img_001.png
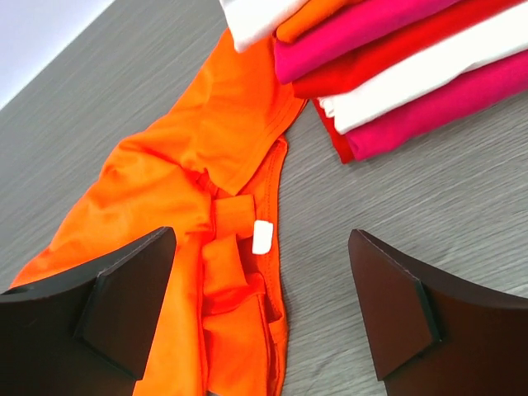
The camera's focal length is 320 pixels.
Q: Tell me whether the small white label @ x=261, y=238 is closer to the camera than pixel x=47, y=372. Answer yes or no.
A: No
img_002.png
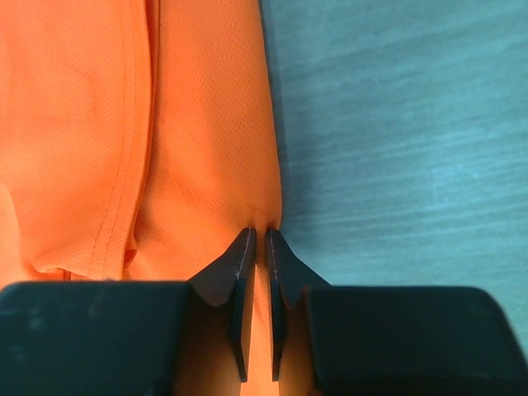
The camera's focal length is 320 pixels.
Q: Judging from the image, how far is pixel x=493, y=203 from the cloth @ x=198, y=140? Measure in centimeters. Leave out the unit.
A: 12.0
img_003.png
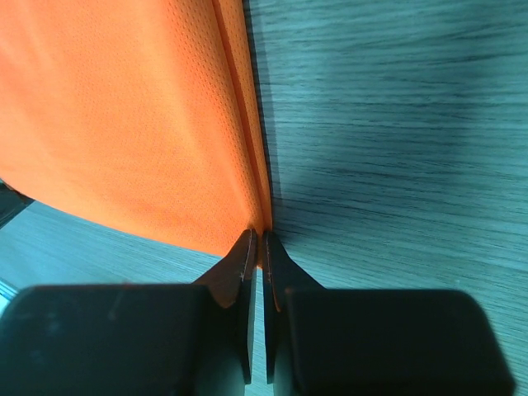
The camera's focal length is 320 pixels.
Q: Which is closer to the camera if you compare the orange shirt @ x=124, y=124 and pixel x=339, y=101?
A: pixel x=339, y=101
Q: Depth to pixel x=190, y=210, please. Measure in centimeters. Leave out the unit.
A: 16.0
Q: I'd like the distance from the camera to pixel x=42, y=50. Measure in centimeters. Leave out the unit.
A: 14.9
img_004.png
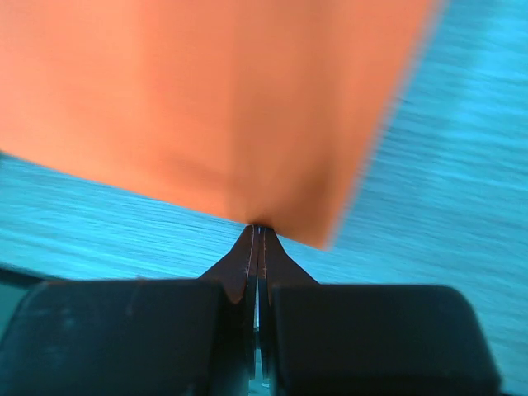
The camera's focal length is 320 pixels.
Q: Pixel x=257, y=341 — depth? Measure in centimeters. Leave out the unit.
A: 8.4
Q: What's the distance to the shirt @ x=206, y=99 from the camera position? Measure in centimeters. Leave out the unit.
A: 12.5
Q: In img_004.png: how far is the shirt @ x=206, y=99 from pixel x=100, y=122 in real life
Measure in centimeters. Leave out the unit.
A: 5.1
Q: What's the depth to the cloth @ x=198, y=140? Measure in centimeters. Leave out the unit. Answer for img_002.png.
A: 13.5
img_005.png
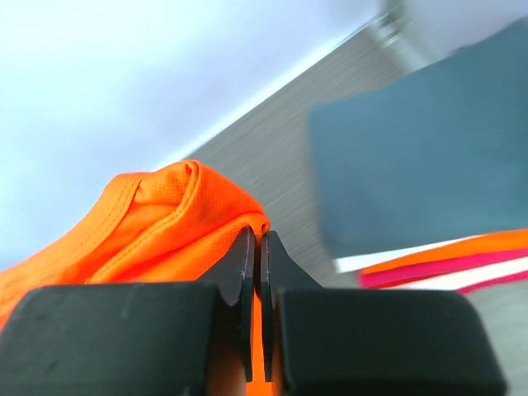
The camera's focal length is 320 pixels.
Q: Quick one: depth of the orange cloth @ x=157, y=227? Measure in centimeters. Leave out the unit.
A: 14.0
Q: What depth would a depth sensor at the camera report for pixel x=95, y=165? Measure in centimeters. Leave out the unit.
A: 63.4
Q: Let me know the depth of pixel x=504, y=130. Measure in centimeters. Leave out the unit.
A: 30.0
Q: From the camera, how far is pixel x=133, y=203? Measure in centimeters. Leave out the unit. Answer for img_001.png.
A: 30.8
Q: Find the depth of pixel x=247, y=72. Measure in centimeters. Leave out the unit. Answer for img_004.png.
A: 11.7
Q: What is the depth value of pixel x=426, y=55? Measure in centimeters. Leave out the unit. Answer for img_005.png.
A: 53.8
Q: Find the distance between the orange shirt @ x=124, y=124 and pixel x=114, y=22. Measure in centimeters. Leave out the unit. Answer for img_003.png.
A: 4.4
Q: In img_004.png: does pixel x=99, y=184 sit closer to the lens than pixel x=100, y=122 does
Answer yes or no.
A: No
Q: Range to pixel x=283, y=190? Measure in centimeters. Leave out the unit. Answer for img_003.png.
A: 13.2
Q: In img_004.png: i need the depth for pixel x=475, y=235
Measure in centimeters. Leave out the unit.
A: 13.6
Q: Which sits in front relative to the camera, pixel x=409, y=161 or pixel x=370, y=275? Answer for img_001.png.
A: pixel x=370, y=275
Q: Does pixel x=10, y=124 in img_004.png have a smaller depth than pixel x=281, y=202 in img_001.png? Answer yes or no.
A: Yes
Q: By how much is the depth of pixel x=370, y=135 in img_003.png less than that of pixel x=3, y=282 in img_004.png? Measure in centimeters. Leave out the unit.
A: 12.1
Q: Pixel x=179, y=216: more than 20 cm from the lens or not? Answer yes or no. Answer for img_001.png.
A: Yes
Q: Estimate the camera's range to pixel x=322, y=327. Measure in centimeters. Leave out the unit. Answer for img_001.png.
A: 22.2
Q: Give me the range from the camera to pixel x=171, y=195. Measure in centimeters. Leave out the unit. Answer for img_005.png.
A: 13.9
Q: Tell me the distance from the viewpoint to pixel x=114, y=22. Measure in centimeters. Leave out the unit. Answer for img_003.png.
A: 12.0
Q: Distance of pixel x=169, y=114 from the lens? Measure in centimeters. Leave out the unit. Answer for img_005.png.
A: 60.0
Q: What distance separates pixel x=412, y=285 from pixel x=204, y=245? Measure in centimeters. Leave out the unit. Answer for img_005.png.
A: 31.5
